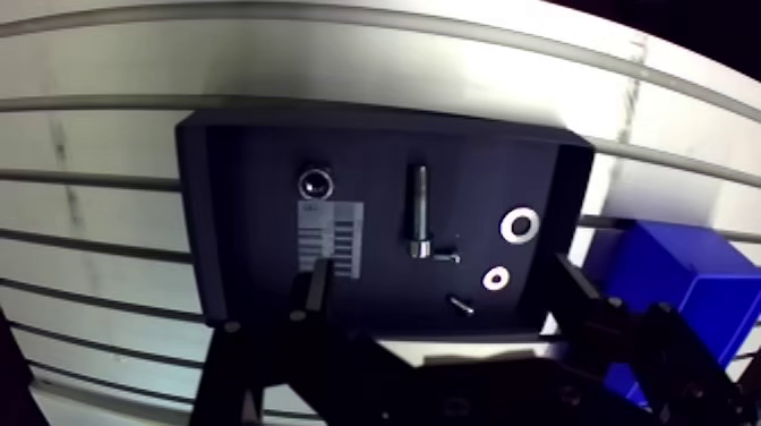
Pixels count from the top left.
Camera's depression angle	63 degrees
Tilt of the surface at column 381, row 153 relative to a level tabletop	2 degrees
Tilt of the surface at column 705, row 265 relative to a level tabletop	85 degrees
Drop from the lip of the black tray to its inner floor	24 mm
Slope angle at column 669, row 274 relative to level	86 degrees
